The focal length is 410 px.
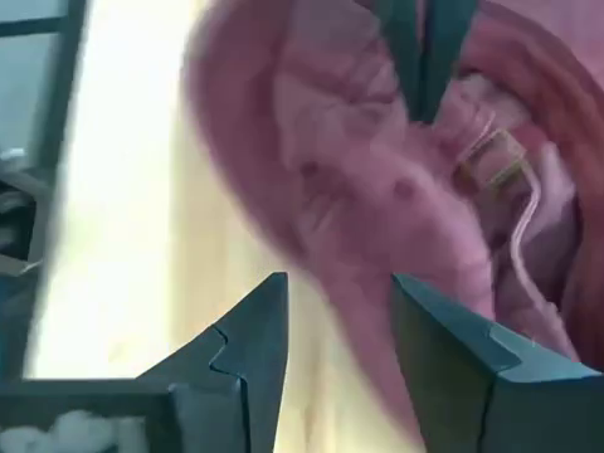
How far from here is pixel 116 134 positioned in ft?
0.766

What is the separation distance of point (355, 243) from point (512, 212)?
6.1 cm

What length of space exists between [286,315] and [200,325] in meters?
0.113

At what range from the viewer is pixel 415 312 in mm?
84

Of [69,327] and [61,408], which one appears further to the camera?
[69,327]

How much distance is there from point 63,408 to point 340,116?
0.156 metres

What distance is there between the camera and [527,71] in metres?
0.171

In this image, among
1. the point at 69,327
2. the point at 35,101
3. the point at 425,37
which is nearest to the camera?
the point at 425,37

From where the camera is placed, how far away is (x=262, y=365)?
72 millimetres

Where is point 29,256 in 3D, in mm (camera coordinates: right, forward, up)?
(-131, 197, -14)

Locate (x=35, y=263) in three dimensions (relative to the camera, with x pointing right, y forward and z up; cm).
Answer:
(-12.9, 20.0, -1.8)

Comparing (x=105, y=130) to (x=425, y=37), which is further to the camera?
(x=105, y=130)

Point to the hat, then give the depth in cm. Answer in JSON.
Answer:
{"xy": [436, 200], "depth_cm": 14.3}

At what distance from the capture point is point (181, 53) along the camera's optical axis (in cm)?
24.9

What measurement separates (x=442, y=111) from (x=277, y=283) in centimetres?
11.4

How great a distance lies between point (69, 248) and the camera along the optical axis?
0.213m

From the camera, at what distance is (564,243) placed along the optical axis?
0.507 ft

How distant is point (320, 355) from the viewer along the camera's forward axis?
18.4cm
